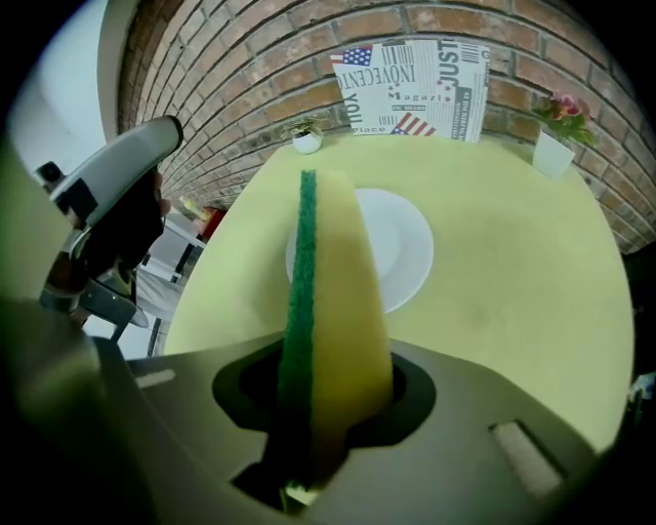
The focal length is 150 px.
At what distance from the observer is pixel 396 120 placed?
0.223m

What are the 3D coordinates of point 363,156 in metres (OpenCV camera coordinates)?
(0.061, -0.176, 0.241)

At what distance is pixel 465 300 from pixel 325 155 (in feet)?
1.070

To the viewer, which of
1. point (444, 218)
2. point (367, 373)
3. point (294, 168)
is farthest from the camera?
point (294, 168)

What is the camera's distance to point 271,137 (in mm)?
384

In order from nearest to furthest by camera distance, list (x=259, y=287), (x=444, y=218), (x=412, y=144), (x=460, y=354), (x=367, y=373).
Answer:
(x=367, y=373)
(x=460, y=354)
(x=444, y=218)
(x=259, y=287)
(x=412, y=144)

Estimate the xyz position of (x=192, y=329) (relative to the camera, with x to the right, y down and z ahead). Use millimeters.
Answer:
(-220, 118, 189)

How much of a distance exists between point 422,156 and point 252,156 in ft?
1.768

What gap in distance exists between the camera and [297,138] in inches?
10.65

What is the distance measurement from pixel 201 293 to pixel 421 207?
34.9cm

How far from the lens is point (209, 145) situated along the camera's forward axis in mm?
448

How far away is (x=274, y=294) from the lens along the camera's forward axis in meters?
0.170

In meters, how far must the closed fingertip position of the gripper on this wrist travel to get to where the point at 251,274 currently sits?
0.135

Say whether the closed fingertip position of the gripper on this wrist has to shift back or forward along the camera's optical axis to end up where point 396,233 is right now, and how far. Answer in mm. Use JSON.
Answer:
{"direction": "forward", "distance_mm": 43}

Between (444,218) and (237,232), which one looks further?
(237,232)

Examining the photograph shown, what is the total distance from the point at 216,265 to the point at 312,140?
0.301 metres

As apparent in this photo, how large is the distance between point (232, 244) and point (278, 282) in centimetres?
13.7

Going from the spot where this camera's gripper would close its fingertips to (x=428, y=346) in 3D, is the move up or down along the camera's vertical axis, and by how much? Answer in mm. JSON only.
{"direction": "down", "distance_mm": 19}

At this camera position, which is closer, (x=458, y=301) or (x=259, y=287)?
(x=458, y=301)

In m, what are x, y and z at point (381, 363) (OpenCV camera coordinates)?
(0.027, 0.055, 0.068)

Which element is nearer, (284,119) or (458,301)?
(458,301)

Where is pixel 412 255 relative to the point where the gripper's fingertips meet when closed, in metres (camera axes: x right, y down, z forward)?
(0.083, -0.054, 0.024)

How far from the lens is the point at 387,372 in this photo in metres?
0.065

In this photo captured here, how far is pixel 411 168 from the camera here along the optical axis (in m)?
0.193

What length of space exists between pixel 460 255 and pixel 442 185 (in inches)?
4.07

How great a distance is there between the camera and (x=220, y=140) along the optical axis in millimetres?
422

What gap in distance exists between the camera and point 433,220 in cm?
14.8
